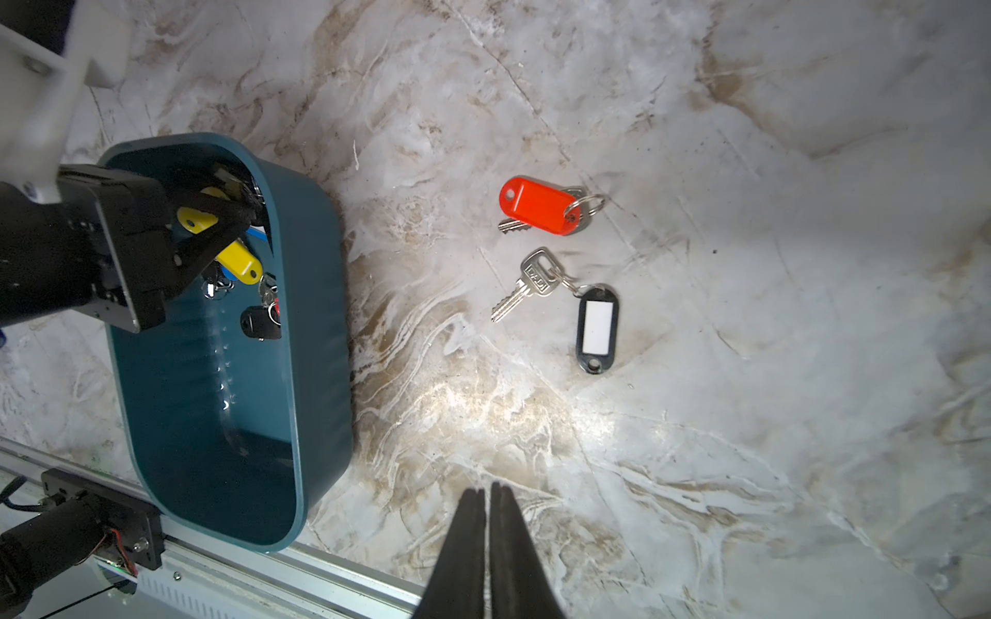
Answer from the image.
1. Measuring x from the photo's centre, increasing to the right, is the yellow tag @ column 242, row 260's horizontal error negative or positive?
A. positive B. negative
B. negative
2. Horizontally in the camera view, the space between the black-tagged key @ column 596, row 328 and the yellow tag @ column 242, row 260 lies on which side of the black-tagged key @ column 596, row 328, right or left?
A. right B. left
B. left
3. Suppose the wrist-camera picture is spun 180 degrees. Of the black-tagged key @ column 596, row 328 or the red-tagged key @ column 538, row 206, which ends up closer to the image's top?
A. the red-tagged key B. the black-tagged key
B. the black-tagged key
